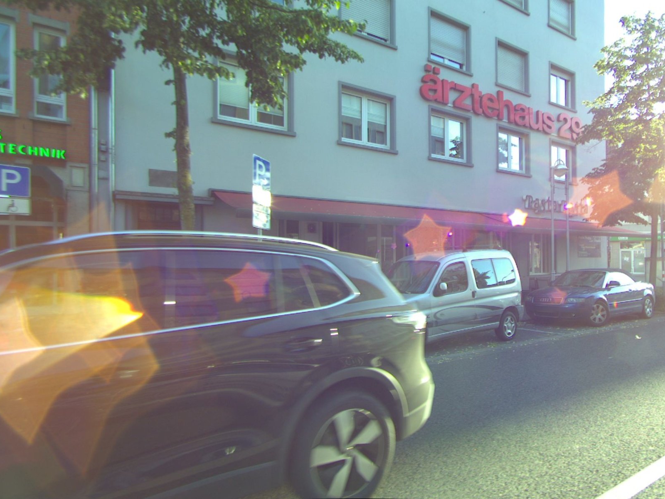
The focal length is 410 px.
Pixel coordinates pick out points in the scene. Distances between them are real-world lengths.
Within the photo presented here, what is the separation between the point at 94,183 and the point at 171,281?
7.17 meters

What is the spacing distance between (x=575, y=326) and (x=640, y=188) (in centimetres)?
929

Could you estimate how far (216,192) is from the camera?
30.4 ft

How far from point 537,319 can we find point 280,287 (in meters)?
8.66

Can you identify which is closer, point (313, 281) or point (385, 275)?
point (385, 275)

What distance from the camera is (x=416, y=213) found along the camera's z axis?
10742mm

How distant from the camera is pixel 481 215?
12918 mm

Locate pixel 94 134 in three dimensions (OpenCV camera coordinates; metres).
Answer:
(-4.71, -2.20, 8.50)

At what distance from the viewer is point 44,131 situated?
8.12 meters

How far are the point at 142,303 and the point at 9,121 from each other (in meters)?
6.91

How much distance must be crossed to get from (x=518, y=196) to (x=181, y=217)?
13.3 metres

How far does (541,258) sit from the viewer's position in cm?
1680

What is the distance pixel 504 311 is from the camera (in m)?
7.86

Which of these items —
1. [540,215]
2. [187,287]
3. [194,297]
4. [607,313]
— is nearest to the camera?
[187,287]

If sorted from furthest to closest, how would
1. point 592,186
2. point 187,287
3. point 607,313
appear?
point 592,186, point 607,313, point 187,287

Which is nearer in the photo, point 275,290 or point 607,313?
point 275,290

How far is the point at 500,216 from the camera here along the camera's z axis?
1368cm

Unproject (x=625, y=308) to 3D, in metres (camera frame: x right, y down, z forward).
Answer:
(7.61, 1.48, 10.14)

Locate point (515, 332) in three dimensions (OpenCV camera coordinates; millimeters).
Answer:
(3806, 1660, 8248)

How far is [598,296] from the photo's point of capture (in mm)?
9714

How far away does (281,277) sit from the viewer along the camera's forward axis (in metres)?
3.90

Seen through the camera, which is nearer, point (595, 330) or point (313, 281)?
point (313, 281)

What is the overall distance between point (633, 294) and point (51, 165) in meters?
13.8
